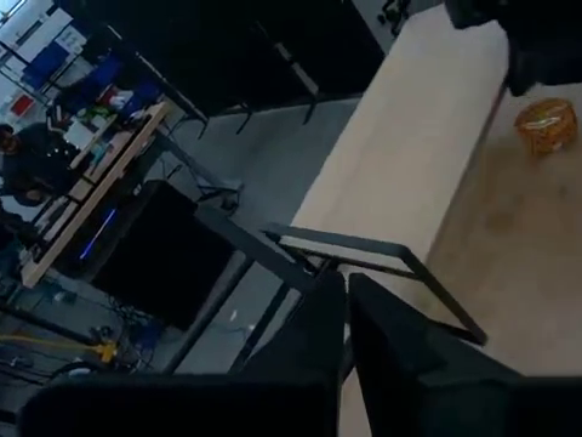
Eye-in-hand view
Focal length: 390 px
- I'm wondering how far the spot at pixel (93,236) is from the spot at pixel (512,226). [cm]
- Around 215.8 cm.
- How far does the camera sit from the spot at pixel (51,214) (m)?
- Looks like 2.194 m.
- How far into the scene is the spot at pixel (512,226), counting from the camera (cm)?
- Depth: 44.6 cm.
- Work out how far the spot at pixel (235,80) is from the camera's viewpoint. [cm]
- 306.8 cm.
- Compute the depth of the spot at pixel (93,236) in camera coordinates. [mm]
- 2151 mm.
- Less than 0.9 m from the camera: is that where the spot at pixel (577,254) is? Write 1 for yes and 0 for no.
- 1
